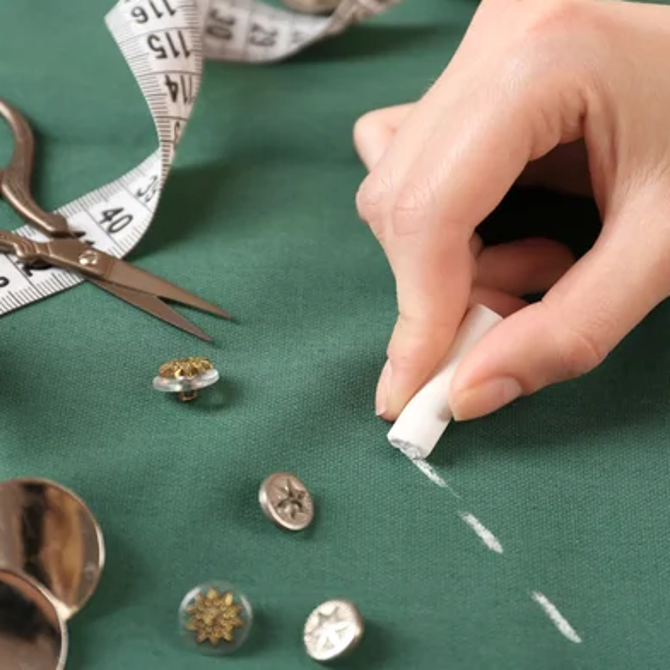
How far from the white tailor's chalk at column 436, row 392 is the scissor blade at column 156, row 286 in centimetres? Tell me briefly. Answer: Approximately 6.7 cm.
